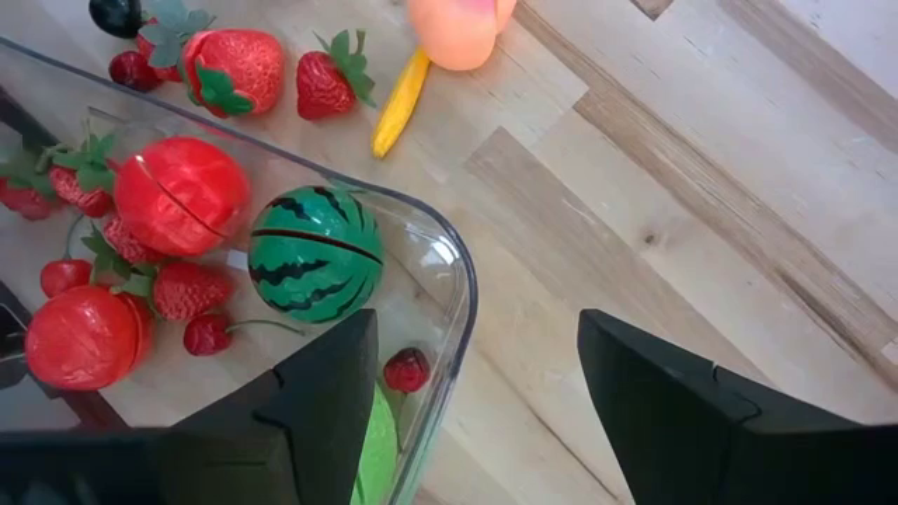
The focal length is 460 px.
<question>Is the small striped watermelon at (316, 246) right of the gripper or left of it?</question>
<answer>Left</answer>
<question>Operator question: how far should I jog the arm left/right and up/down to center on the peach? Report lengths in metres.</question>
<answer>0.006 m left; 0.078 m up</answer>
<question>The small striped watermelon at (316, 246): how far in front of the fingers, along the direction the hand points? Report lengths in metres.</question>
<answer>0.080 m</answer>
